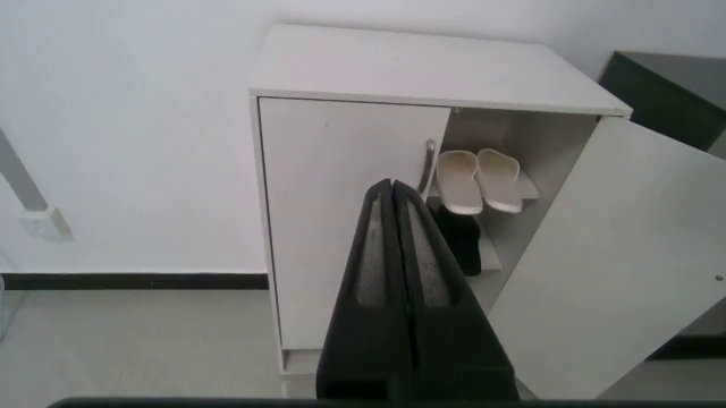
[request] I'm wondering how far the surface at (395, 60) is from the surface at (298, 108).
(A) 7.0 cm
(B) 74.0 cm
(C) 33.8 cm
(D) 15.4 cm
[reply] (D) 15.4 cm
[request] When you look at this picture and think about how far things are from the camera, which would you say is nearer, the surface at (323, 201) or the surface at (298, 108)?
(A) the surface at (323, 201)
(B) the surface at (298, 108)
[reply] (B) the surface at (298, 108)
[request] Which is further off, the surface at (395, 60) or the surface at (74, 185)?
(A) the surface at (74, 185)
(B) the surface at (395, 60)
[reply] (A) the surface at (74, 185)
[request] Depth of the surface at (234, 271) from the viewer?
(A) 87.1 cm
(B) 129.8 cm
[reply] (A) 87.1 cm
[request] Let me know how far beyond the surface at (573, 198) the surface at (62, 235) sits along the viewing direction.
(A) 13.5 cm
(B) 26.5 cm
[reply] (B) 26.5 cm
